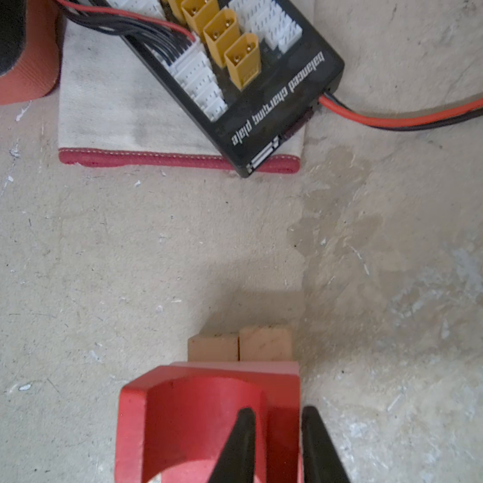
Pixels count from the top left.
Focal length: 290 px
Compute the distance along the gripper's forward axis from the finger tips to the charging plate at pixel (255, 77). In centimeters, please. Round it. 10 cm.
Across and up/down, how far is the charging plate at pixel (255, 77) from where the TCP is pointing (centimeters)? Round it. 1 cm left, then 10 cm up.
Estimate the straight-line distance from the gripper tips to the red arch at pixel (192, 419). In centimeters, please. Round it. 3 cm.
